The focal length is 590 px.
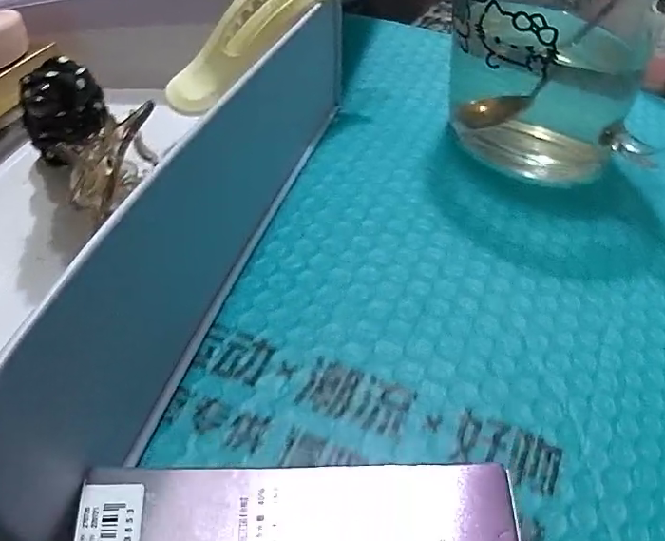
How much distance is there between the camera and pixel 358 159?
0.225m

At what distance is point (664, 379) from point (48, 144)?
0.196 m

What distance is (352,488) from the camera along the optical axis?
108mm

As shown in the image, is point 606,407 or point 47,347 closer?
point 47,347

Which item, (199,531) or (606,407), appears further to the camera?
(606,407)

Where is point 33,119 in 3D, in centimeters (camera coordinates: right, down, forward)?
(-8.6, -4.9, 15.5)

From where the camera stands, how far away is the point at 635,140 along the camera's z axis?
0.200m

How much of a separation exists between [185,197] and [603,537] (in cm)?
12.6

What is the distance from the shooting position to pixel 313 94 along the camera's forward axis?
0.704 ft

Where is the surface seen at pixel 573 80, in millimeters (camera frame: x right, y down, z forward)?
(83, -70, 186)

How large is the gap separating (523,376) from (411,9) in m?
0.333

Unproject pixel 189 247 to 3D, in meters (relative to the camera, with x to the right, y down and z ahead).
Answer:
(-0.035, -0.006, 0.141)

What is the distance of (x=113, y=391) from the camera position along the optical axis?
116 mm

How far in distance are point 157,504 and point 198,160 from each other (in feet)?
0.258

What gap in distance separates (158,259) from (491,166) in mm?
147

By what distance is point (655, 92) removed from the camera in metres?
0.313

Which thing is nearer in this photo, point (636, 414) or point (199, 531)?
point (199, 531)

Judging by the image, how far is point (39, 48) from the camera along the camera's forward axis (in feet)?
0.780

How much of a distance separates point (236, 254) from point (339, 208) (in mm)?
45

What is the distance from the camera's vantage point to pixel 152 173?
0.119m

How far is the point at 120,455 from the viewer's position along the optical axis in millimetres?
122

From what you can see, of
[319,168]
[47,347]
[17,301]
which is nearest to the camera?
[47,347]

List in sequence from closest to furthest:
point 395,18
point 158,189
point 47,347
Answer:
point 47,347
point 158,189
point 395,18
